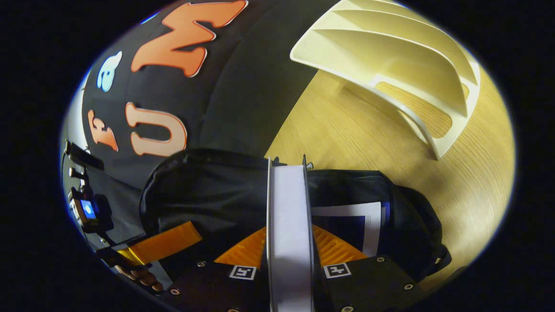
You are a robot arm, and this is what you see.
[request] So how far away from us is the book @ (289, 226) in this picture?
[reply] It's about 10.9 cm away.
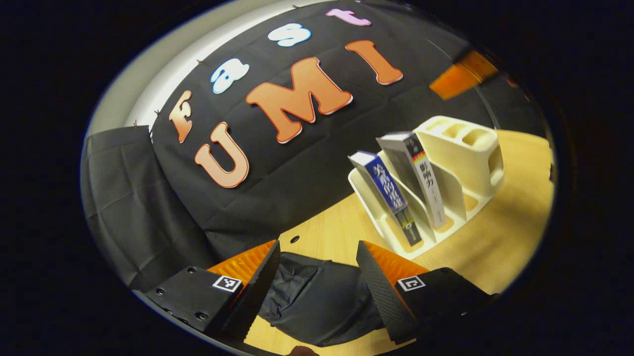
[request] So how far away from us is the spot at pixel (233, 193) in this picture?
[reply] It's about 75.5 cm away.
